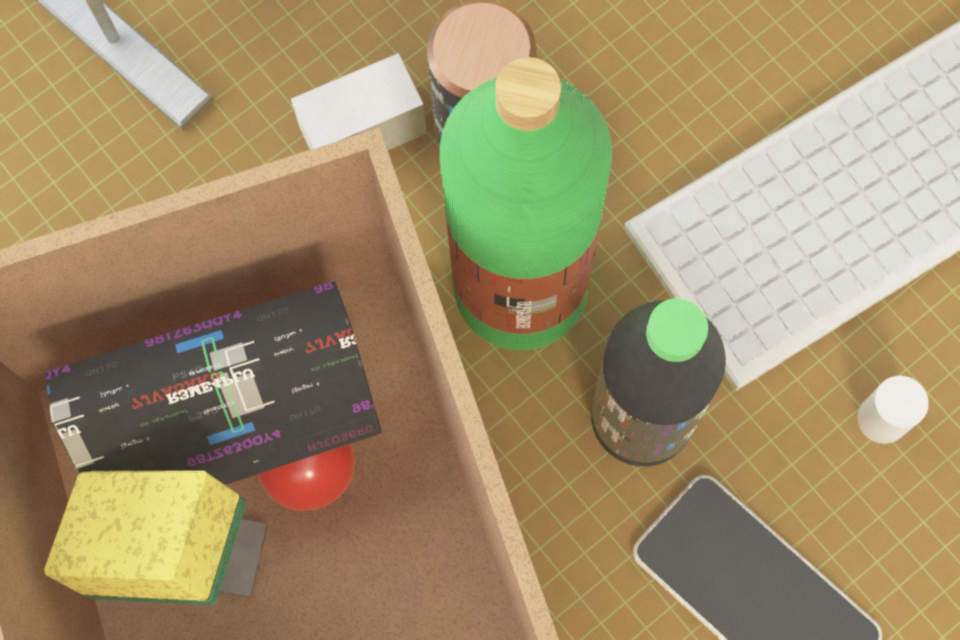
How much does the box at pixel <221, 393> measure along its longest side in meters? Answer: ~0.17 m
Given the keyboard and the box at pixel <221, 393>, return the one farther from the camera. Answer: The keyboard
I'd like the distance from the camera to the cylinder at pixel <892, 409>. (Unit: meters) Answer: ~0.94 m
